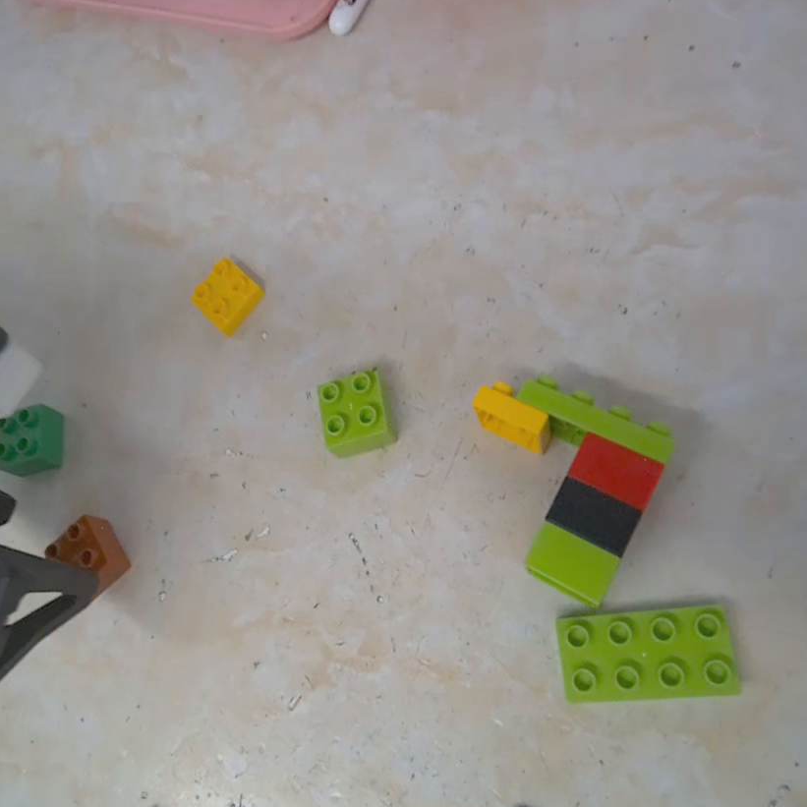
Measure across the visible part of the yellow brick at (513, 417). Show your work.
Physical size ≈ 3.6 cm
Edges: (478, 394), (550, 442)
Size in the image = sqrt((550 - 478)^2 + (442 - 394)^2) = 87 px
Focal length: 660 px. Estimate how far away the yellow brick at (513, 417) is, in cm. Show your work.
Depth = focal length * physical size / size in the image = 660 * 3.6 / 87 = 27.3 cm
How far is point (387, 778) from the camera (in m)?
0.29
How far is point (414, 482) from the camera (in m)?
0.32
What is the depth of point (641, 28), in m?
0.34
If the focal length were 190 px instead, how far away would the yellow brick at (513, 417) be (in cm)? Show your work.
Depth = focal length * physical size / size in the image = 190 * 3.6 / 87 = 7.9 cm
